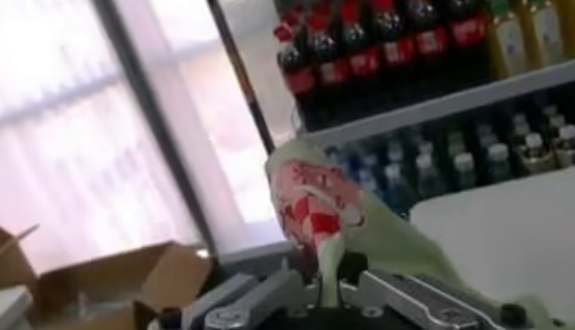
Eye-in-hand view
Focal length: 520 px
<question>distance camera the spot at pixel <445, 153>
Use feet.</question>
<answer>4.0 ft.</answer>
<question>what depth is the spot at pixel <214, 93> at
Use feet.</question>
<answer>6.0 ft.</answer>
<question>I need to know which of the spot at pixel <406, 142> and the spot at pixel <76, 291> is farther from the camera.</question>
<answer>The spot at pixel <76, 291>.</answer>
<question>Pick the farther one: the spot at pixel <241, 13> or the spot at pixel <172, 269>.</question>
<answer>The spot at pixel <172, 269>.</answer>
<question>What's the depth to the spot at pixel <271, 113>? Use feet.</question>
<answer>5.4 ft.</answer>
